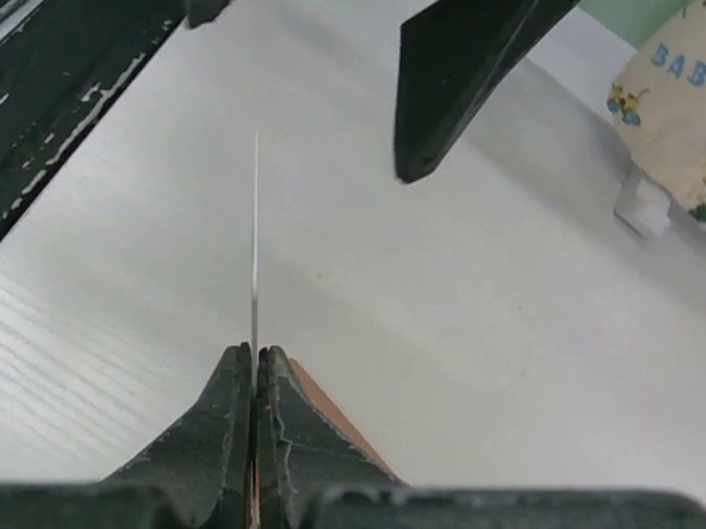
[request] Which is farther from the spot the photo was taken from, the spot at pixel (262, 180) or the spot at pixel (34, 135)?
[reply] the spot at pixel (262, 180)
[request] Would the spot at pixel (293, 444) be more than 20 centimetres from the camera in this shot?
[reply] no
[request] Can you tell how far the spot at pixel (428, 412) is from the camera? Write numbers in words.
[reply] thirty-eight centimetres
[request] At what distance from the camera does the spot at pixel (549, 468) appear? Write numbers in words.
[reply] forty-one centimetres
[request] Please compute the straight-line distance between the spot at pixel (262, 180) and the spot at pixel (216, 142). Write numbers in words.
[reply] three centimetres
